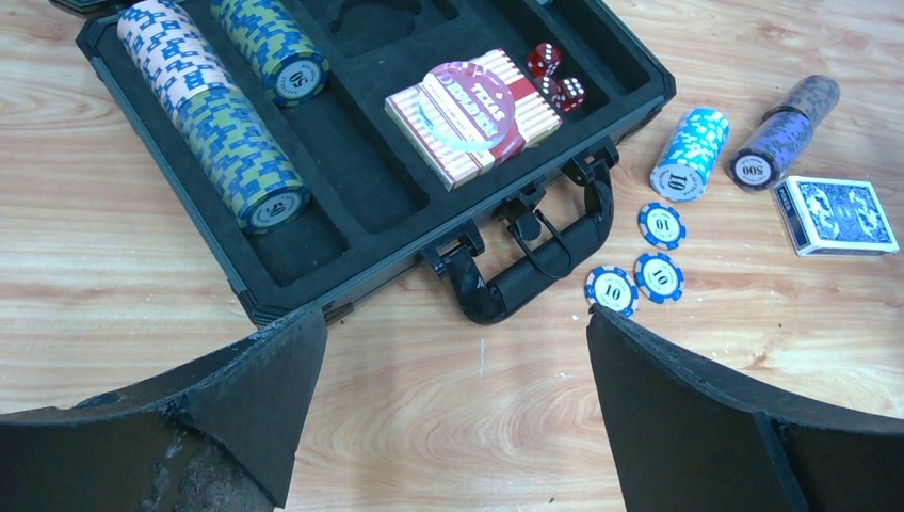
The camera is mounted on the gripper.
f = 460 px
Measured from the fingertips, the red dice located at [544, 59] is 24.4 cm away.
Relative to my fingers, the blue card deck is on my right.
The fingertips would come level with the blue card deck after a forward move of 19.4 cm.
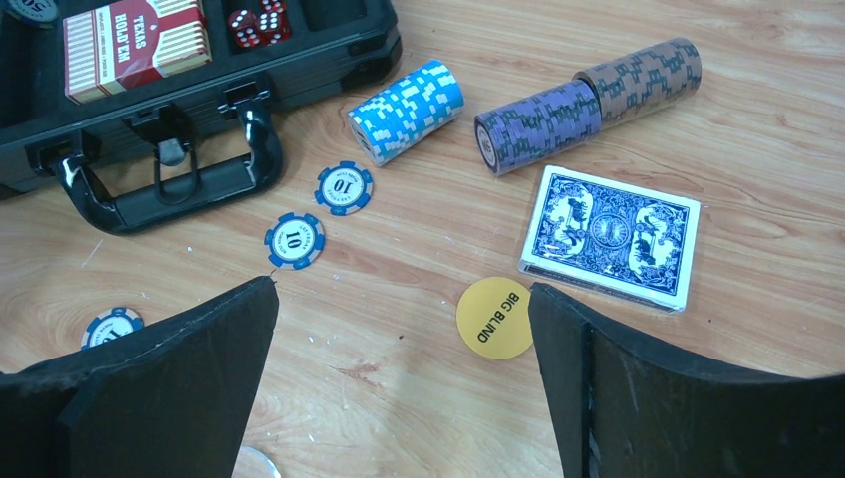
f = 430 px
Measured from the fingertips, the case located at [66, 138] is 26.1 cm away.
Relative to my fingers, the handle is on my left.
The fingertips would come level with the blue chip roll located at [418, 105] after a forward move of 15.0 cm.
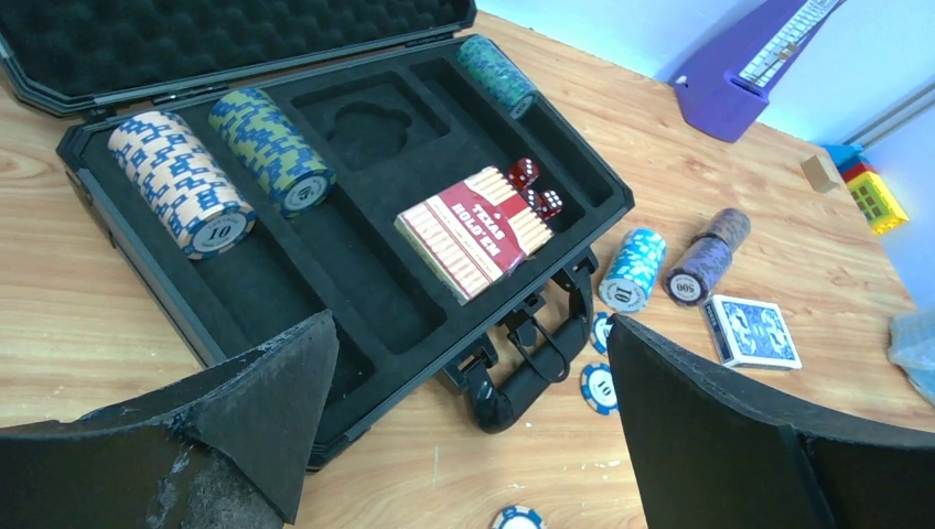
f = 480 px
Measured from the fingertips, the case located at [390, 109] is 24.9 cm away.
